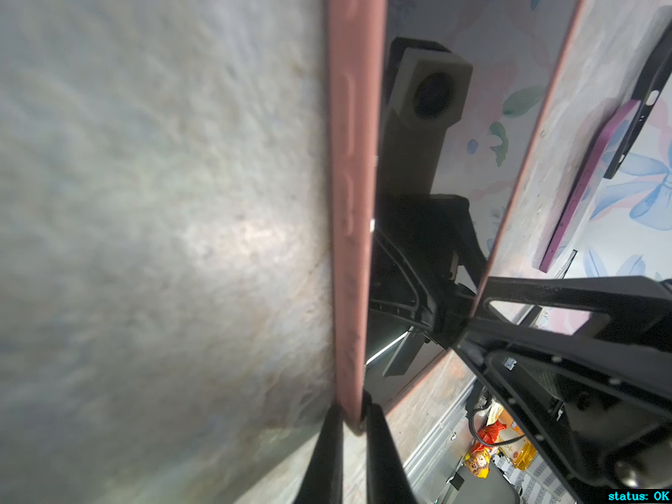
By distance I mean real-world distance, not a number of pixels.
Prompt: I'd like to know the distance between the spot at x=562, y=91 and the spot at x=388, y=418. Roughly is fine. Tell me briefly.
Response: Around 0.16 metres.

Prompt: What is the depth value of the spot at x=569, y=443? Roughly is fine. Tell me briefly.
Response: Estimated at 0.10 metres.

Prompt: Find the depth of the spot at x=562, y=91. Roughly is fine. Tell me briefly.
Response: Close to 0.12 metres.

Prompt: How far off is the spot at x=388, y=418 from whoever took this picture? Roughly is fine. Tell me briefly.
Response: It's roughly 0.14 metres from the lens.

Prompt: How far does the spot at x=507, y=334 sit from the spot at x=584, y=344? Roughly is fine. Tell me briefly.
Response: ~0.02 metres

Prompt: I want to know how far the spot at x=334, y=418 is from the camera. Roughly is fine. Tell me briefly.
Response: 0.08 metres from the camera.

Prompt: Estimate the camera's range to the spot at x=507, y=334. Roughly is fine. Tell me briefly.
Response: I'd say 0.10 metres.

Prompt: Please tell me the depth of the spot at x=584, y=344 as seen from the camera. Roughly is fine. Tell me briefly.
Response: Maybe 0.09 metres.

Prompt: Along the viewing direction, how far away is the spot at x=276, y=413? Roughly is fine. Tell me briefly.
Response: I'd say 0.07 metres.

